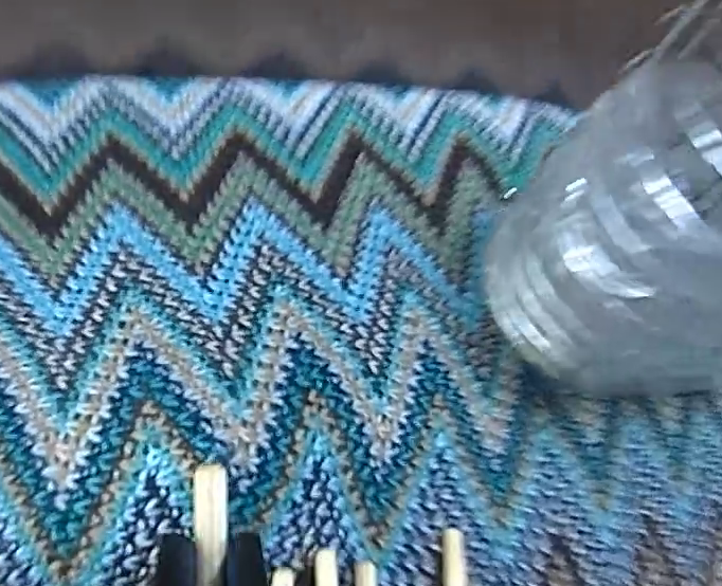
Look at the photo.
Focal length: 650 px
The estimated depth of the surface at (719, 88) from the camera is 5 inches.
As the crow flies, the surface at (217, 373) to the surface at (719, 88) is 6 inches.
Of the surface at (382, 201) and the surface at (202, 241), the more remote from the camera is the surface at (382, 201).
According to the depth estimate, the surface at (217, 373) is 7 inches from the camera.
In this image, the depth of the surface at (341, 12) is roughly 10 inches.
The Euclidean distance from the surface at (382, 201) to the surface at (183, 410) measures 4 inches.
